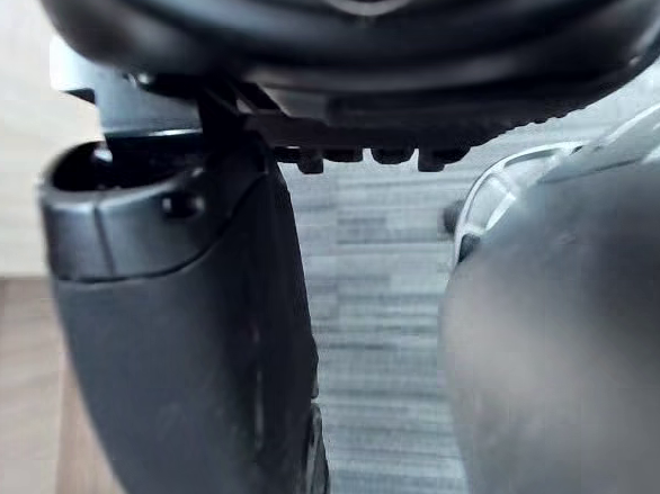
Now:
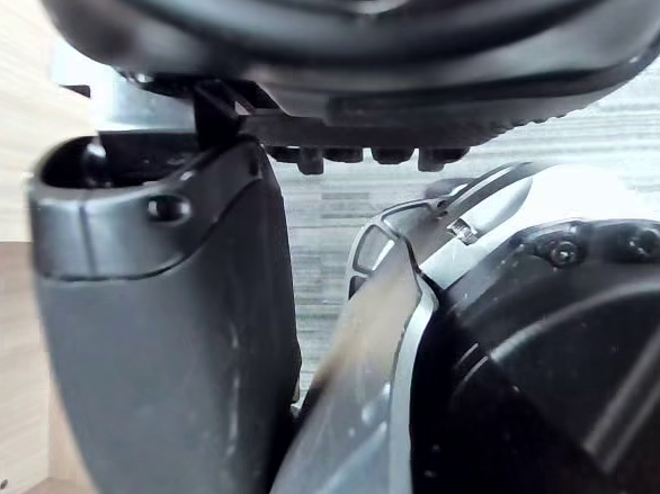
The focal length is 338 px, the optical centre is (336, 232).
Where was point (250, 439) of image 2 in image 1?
on the gripper
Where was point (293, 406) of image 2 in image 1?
on the gripper
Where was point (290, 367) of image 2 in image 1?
on the gripper
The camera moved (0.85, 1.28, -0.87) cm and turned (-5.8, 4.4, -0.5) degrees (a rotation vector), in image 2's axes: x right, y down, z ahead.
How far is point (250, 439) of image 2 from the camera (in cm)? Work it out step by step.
Match in image 1: it moves with the camera, so can't triangulate
Depth ~ 6.7 cm
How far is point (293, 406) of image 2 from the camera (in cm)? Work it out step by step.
Match in image 1: it moves with the camera, so can't triangulate
Depth ~ 8.1 cm
